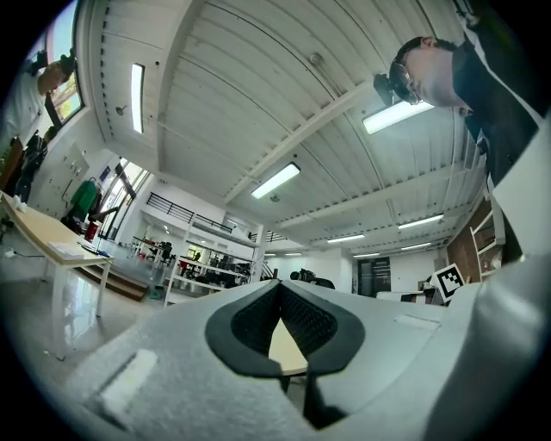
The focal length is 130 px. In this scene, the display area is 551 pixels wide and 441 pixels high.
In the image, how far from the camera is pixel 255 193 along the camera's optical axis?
8.099 feet

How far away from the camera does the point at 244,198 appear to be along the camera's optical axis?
3.426 metres

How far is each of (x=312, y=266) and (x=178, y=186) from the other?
5.851 m

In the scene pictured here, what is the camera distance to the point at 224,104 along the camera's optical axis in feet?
4.367

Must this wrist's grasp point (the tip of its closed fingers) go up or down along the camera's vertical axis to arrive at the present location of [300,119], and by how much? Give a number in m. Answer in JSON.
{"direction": "up", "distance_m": 1.312}

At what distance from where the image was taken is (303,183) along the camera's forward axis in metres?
2.525

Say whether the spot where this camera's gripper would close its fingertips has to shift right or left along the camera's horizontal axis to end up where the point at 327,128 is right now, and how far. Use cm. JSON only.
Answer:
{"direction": "right", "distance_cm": 66.1}

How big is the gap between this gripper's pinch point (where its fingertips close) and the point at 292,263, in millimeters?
6560

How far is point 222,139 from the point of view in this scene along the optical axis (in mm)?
1844

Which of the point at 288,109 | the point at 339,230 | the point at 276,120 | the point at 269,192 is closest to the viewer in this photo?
the point at 288,109

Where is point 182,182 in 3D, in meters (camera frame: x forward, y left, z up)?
(2.902, 2.465, 0.912)

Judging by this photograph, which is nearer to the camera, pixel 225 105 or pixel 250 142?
pixel 225 105

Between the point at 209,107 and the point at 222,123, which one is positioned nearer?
the point at 209,107

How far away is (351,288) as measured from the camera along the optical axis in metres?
5.177

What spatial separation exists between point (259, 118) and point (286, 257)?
614.5 centimetres

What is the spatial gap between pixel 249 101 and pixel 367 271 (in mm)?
7892

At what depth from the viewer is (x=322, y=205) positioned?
310.6 cm

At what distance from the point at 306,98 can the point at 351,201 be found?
2230 millimetres

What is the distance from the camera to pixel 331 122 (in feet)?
4.547

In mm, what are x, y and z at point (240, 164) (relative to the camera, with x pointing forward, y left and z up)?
(2332, 700, 995)

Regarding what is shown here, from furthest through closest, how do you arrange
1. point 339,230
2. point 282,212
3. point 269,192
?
point 339,230
point 282,212
point 269,192

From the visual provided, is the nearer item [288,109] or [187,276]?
[288,109]

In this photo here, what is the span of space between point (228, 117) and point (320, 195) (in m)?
2.260

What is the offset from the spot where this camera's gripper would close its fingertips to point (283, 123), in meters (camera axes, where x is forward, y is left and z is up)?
(1.408, -0.076, 1.303)

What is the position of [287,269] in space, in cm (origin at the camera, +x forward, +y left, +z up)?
(623.2, -48.9, -261.6)

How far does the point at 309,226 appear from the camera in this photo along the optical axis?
4.330 meters

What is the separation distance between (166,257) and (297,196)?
21.198ft
